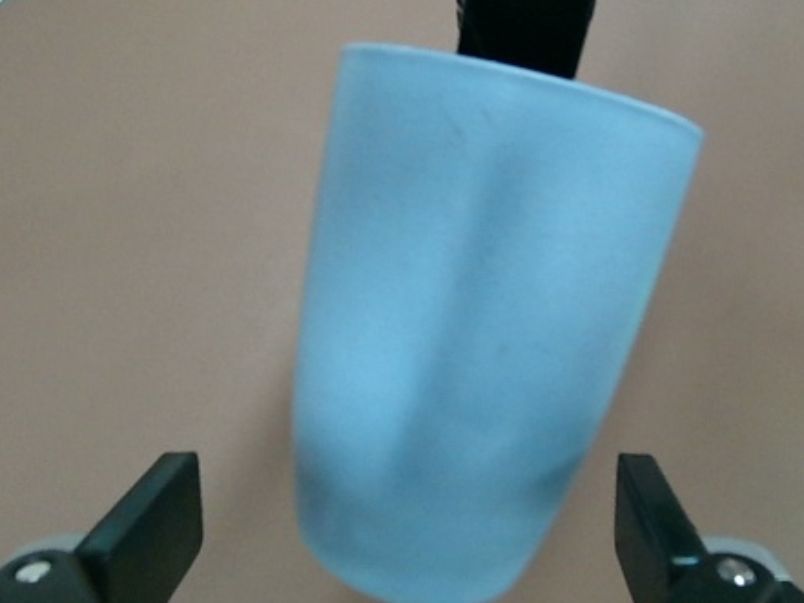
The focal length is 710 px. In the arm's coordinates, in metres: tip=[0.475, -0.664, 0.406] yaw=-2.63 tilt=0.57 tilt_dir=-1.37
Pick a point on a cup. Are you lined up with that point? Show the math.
Cup: pixel (502, 201)
Spot straight below the gripper: (408, 495)
Error right in the picture ≈ 0.011 m
Error up in the picture ≈ 0.051 m
Picture right, in the arm's axes = (cos(yaw), sin(yaw)) = (cos(-2.63), sin(-2.63)) = (-0.872, -0.490)
Picture up, in the arm's axes = (-sin(yaw), cos(yaw)) = (0.490, -0.872)
Move = error right × picture right + error up × picture up = 0.011 × (-0.872, -0.490) + 0.051 × (0.490, -0.872) = (0.015, -0.050) m
Target = tip + move = (0.475, -0.664) + (0.015, -0.050) = (0.490, -0.714) m
Distance to move = √(0.015² + (-0.050)²) = 0.052 m
Lined up (within 0.02 m)? 0.052 ≥ 0.02, so no
